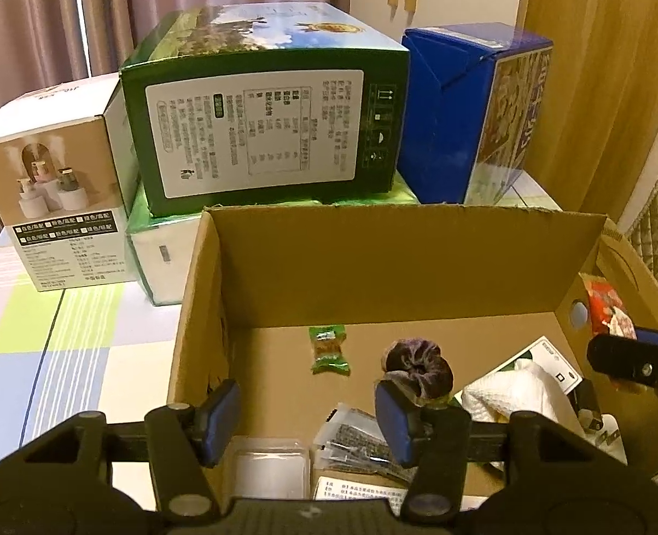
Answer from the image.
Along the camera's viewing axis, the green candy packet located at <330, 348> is 331 mm out.
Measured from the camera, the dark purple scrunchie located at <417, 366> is 297 mm away.
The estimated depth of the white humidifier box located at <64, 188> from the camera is 294 mm.
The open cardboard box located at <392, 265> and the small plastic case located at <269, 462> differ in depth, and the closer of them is the small plastic case.
